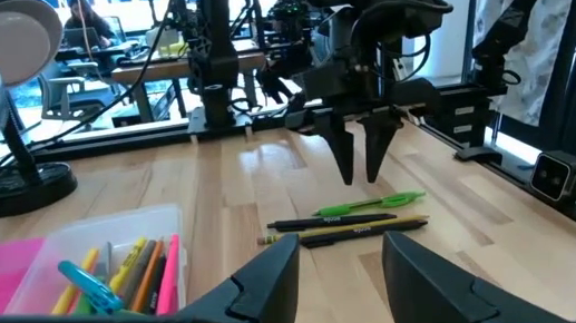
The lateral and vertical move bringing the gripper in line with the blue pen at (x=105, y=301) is seventeen centimetres left and twelve centimetres down.
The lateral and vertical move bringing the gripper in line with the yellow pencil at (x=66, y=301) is twenty-two centimetres left and fourteen centimetres down.
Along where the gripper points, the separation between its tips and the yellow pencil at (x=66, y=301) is sixteen centimetres.
